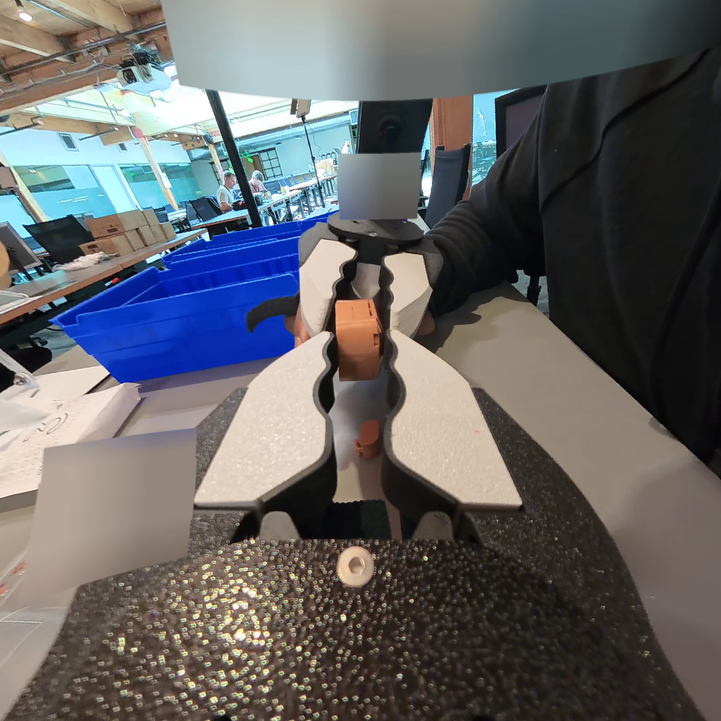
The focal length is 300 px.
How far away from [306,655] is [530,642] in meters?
0.03

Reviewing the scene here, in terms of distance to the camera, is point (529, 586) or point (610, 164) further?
point (610, 164)

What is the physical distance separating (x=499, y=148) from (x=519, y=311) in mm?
701

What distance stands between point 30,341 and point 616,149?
9.398 ft

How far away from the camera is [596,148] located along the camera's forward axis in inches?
8.65

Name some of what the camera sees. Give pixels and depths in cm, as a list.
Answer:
- grey table (526,390): 25.6 cm
- brown brick assembly (356,339): 13.3 cm

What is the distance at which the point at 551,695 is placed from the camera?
0.04 m

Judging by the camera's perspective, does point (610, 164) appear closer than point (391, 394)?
No

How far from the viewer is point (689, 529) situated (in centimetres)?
15.4

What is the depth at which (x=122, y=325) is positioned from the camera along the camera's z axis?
1.113ft

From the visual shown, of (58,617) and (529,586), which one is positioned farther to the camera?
(58,617)

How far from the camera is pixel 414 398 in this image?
8.9 cm

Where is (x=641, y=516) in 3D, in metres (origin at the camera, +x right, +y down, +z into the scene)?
(0.152, 0.084, 0.164)

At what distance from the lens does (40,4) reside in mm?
3548

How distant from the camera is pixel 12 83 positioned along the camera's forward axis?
4.41 meters

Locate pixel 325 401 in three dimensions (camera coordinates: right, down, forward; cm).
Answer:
(-1.2, 1.4, 10.3)

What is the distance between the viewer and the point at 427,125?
0.618ft

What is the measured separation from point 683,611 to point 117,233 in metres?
3.20
